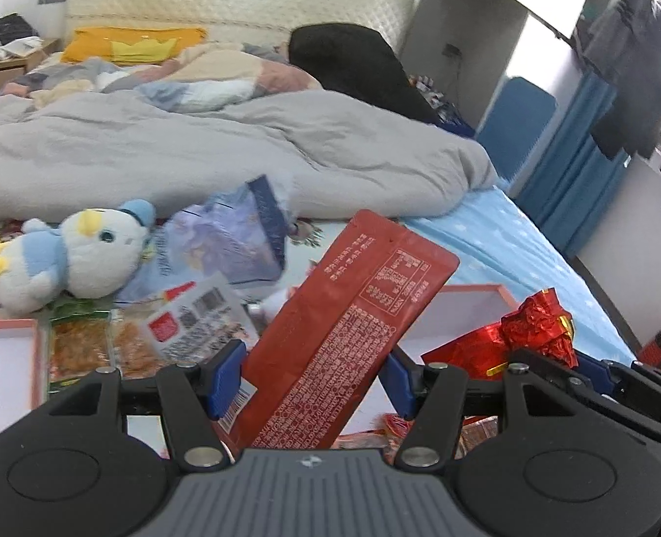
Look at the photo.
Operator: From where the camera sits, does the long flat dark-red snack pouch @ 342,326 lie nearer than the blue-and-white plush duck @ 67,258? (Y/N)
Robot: Y
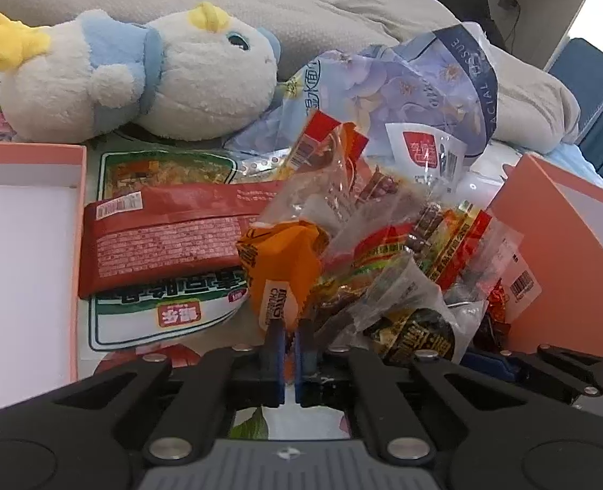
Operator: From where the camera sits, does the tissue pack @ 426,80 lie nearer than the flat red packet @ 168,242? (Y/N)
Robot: N
